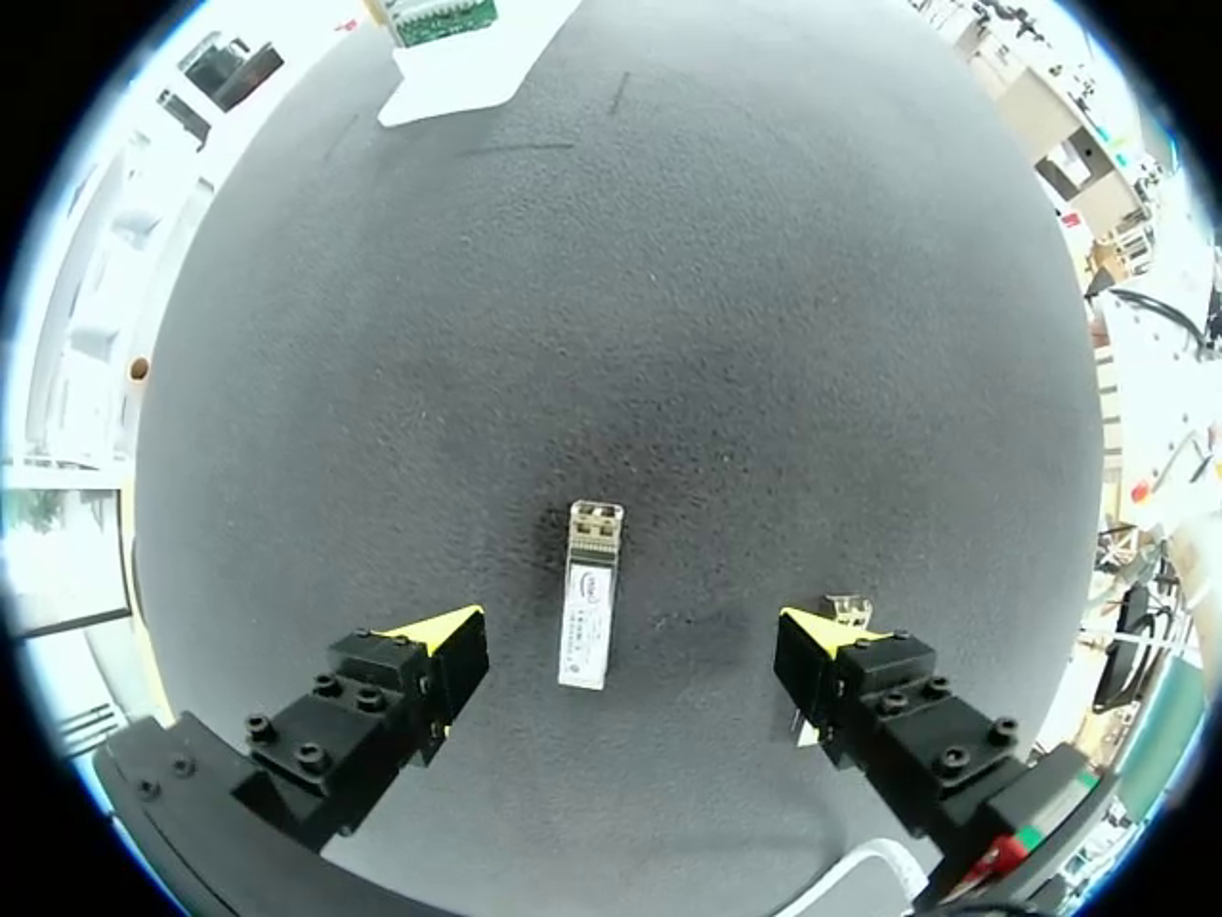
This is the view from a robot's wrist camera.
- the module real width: 0.6 inches
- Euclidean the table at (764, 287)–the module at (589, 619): 4.6 inches
